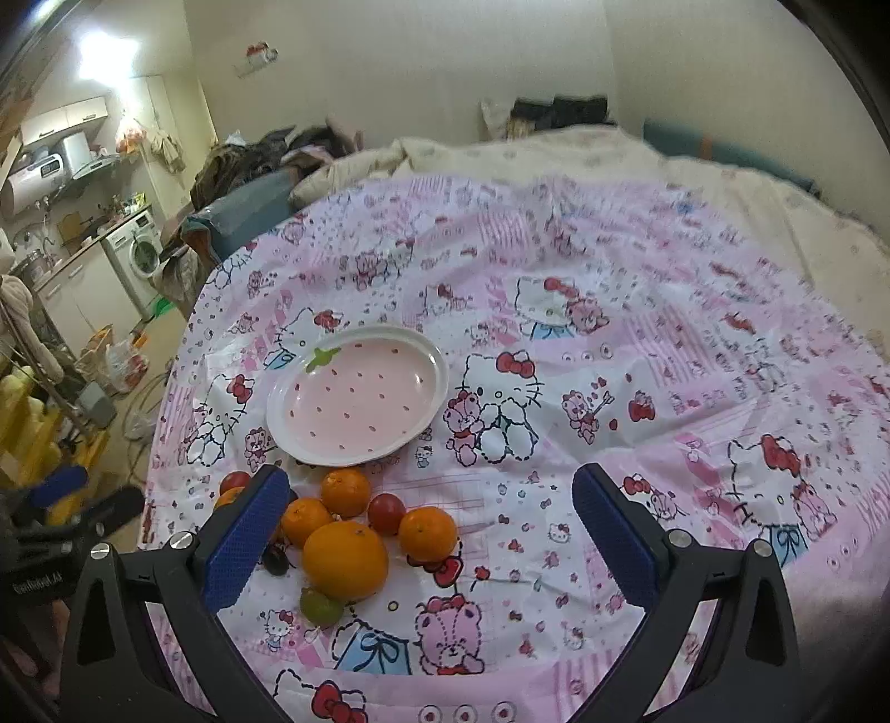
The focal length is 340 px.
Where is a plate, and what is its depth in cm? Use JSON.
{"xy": [354, 400], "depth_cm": 37.0}
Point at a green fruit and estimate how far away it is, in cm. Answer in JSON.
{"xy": [322, 611], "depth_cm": 18.9}
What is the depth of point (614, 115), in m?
1.076
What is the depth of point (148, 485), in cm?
33.8
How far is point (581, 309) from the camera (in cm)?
38.3
